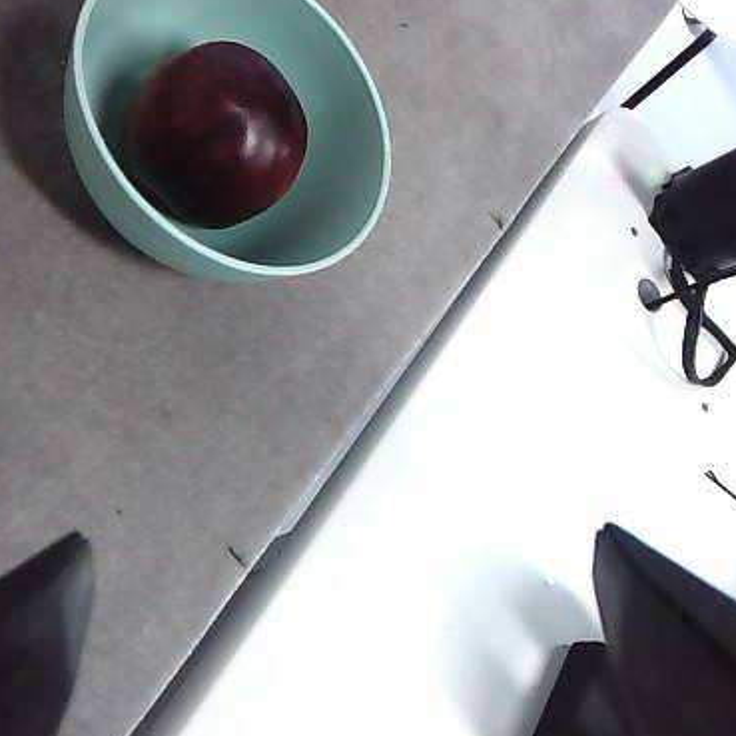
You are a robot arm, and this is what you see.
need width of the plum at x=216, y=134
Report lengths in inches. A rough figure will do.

about 2 inches

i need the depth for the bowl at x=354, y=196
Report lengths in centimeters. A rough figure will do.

about 33 centimeters

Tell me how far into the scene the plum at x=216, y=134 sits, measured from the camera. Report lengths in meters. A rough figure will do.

about 0.30 meters

